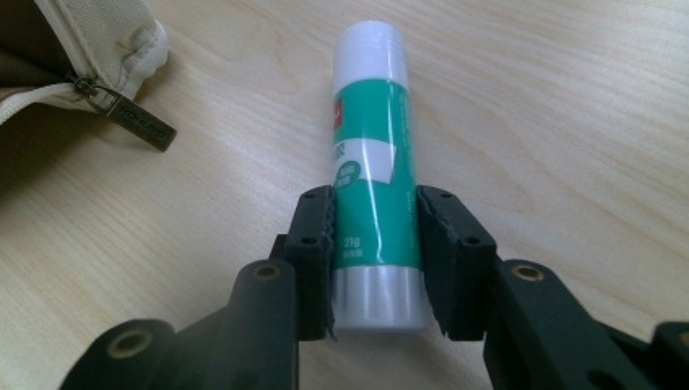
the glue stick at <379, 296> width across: 2cm
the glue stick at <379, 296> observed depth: 8cm
